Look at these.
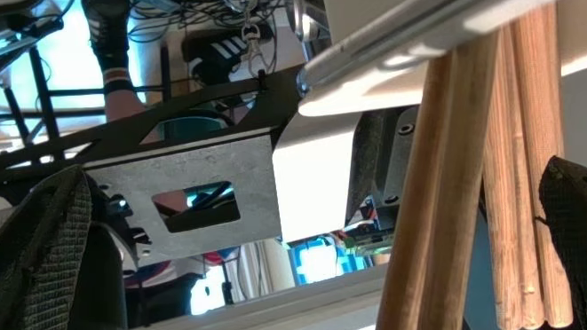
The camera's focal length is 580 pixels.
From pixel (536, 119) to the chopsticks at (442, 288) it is 6.9 centimetres.
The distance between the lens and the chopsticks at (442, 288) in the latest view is 9.2 centimetres.
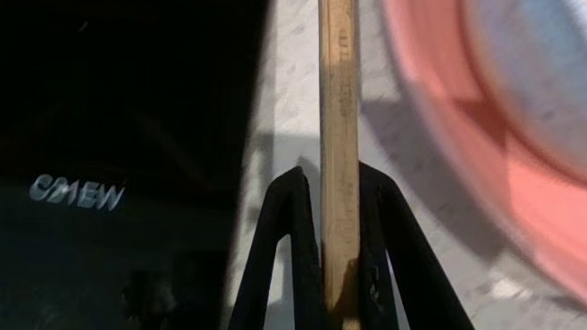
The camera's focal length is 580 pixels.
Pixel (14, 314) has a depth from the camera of 13.1 centimetres.
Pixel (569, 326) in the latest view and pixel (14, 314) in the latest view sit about 14.2 centimetres from each other.
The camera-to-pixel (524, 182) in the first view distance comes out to 14.6 centimetres.
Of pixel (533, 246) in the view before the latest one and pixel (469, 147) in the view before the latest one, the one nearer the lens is pixel (469, 147) in the view before the latest one.
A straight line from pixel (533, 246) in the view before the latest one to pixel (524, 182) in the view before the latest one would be 1.8 centimetres long.
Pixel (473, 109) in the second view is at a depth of 15.4 centimetres.
